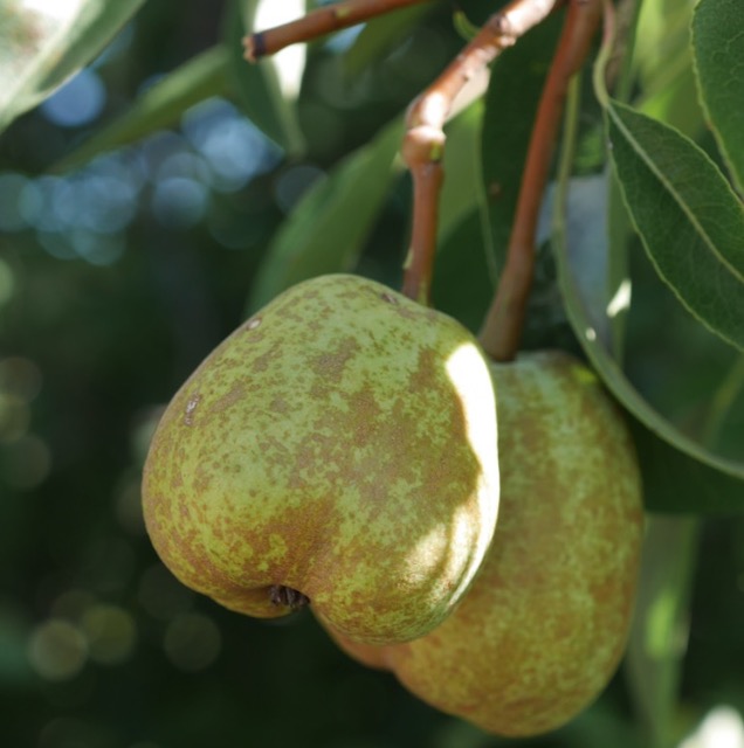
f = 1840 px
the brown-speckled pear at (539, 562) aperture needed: 0.066 meters
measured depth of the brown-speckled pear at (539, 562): 0.391 meters
